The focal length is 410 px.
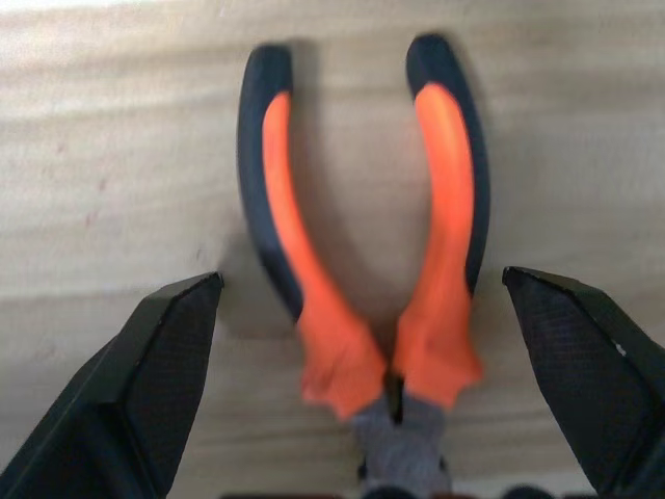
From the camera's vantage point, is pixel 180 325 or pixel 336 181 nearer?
pixel 180 325

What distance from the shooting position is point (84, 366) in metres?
0.07

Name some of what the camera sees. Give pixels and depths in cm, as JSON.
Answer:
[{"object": "orange-and-black pliers", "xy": [445, 301], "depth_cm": 9.5}]

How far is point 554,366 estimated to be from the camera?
0.08 meters

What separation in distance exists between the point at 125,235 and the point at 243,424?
2.28 inches

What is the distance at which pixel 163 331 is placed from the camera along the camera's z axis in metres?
0.07

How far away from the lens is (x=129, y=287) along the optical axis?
106 millimetres

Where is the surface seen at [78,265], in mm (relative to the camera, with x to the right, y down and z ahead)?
(-65, 4, 105)

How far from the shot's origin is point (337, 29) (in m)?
0.10

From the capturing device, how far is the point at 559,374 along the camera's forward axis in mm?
82

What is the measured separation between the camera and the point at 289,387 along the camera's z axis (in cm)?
10.6

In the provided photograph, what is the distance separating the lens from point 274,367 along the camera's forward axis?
0.346 feet

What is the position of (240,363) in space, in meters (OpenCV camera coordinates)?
(-0.023, 0.029, 0.105)

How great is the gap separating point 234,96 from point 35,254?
2.58 inches

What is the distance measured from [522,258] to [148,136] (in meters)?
0.10

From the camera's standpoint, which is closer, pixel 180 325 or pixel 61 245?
pixel 180 325

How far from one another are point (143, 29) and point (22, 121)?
0.04 meters
